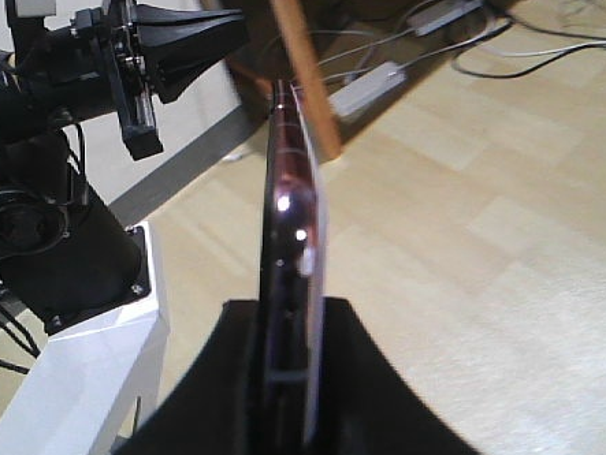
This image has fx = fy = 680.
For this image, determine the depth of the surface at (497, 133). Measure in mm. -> 1609 mm
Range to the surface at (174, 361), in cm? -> 144 cm
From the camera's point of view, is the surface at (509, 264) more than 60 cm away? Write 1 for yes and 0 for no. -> 1
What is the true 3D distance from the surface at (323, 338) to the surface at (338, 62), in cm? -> 192 cm
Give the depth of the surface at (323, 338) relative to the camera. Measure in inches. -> 4 in
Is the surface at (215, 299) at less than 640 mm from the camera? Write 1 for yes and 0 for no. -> 0
